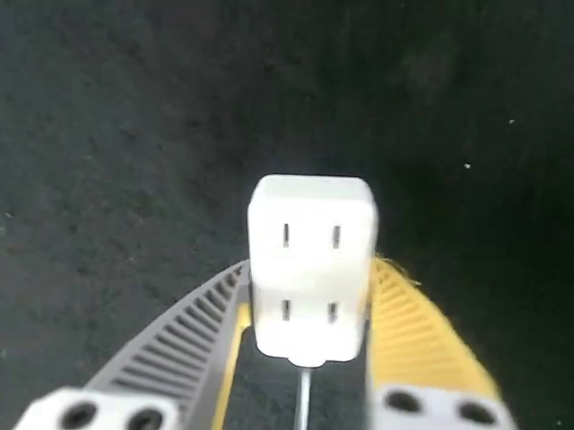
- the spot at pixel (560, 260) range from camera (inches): 5.0
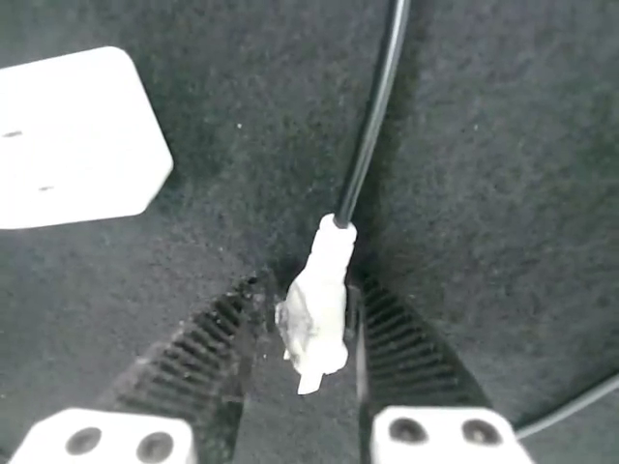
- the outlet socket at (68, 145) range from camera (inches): 3.3
